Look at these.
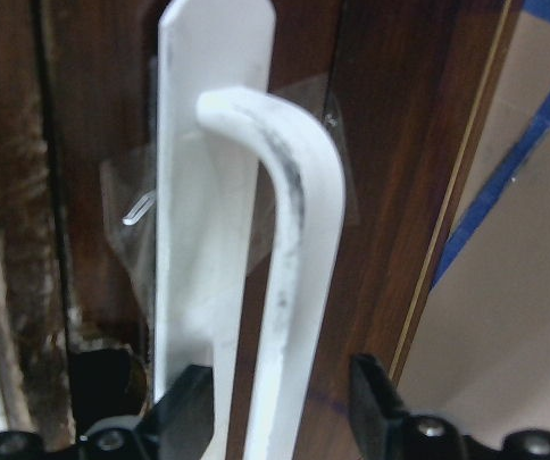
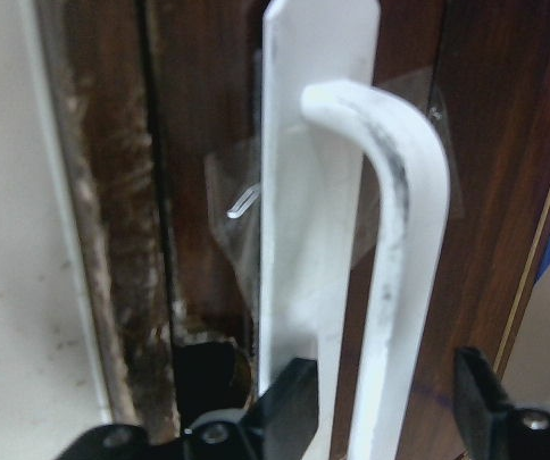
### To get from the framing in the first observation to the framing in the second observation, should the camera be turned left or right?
Left.

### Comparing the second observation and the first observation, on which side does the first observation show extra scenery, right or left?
Right.

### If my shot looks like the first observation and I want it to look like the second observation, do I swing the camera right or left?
Left.

